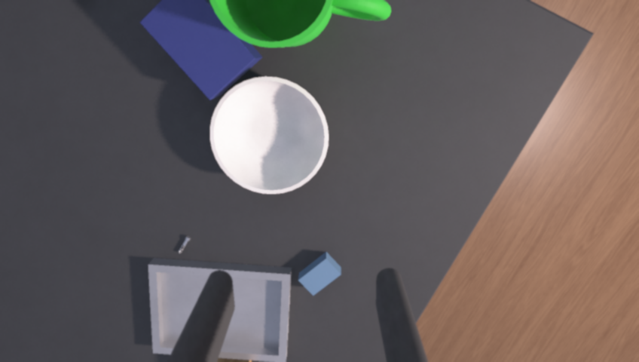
* **depth diff the point at x=550, y=186 - the bowl at pixel x=269, y=135:** 715 millimetres
* **depth diff the bolt at pixel x=184, y=243 - the mug at pixel x=290, y=18:** 57 millimetres
* **depth diff the point at x=505, y=314 - the block at pixel x=319, y=274:** 796 millimetres
* **depth diff the point at x=610, y=233 - the point at x=307, y=68:** 759 millimetres
